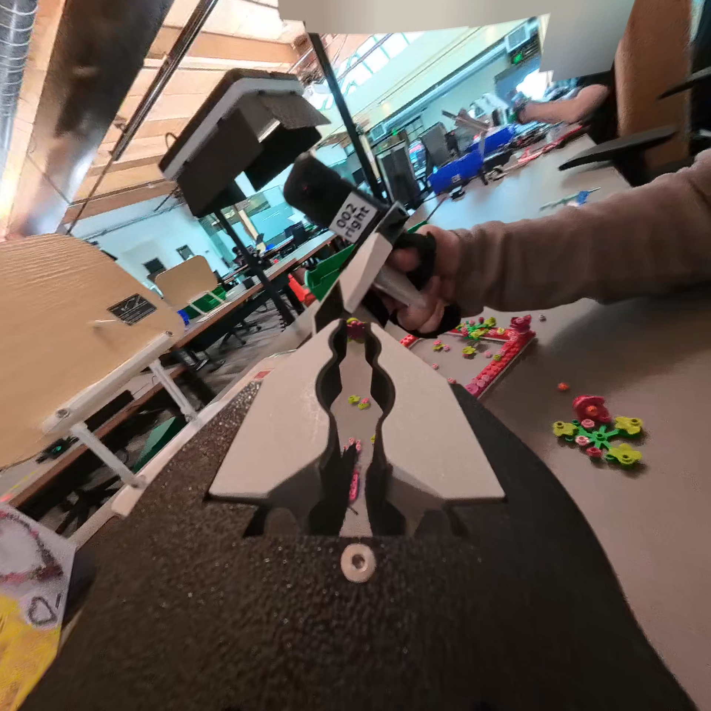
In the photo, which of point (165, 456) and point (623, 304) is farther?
point (165, 456)

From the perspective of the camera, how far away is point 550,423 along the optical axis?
0.786 ft

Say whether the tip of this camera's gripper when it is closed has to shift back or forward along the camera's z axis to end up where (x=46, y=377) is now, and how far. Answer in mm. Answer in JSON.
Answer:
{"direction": "forward", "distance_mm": 204}

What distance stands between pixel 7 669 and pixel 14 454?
0.581 ft

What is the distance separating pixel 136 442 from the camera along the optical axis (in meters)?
3.021

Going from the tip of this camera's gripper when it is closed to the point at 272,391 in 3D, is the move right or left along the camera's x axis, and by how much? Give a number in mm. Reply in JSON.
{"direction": "left", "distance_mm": 26}

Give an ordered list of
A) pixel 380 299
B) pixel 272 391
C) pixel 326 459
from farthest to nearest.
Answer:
pixel 380 299 → pixel 272 391 → pixel 326 459

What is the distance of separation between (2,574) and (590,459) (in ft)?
1.766

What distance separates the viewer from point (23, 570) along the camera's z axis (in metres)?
0.317

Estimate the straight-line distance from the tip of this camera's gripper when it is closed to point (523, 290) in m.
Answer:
0.198

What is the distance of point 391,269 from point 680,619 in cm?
23.0

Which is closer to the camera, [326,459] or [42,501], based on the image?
[326,459]

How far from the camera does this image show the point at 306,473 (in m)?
0.068

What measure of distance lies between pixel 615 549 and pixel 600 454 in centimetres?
5.8

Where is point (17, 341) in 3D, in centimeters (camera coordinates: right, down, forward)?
(-40.2, -1.7, 35.6)

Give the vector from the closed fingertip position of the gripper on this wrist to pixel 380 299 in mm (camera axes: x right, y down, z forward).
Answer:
(21, -33, 102)

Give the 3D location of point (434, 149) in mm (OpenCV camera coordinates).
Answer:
(659, -1714, 2486)

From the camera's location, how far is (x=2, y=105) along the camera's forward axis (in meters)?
2.211

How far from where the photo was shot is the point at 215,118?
491 mm

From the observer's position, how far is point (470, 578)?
0.157ft

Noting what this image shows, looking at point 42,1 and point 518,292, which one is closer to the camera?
point 518,292

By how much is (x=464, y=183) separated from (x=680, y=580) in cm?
182.1

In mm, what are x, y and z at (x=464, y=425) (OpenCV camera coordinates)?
(30, 19, 81)

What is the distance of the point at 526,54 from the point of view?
4.727m

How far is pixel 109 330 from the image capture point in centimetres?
44.2

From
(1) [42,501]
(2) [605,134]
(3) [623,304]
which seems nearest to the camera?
(3) [623,304]

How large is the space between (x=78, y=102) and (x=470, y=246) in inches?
154.96
